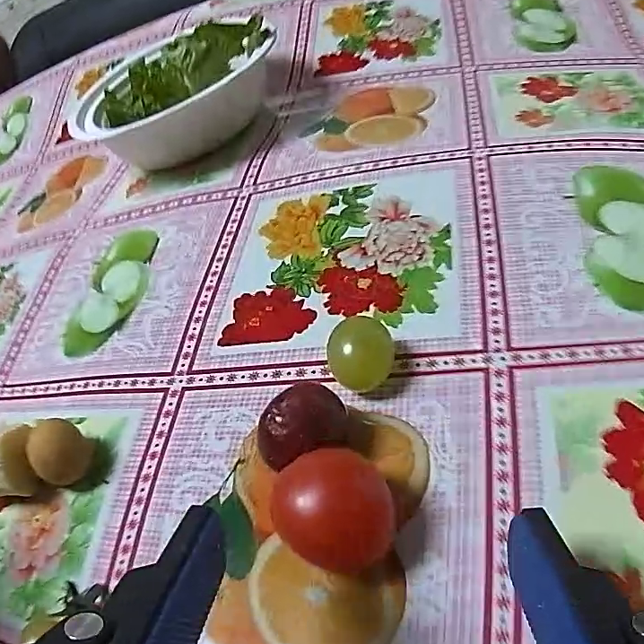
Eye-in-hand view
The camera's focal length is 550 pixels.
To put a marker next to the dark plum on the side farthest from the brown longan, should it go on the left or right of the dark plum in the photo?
Right.
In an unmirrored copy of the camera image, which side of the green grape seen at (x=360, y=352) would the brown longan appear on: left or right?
Left.
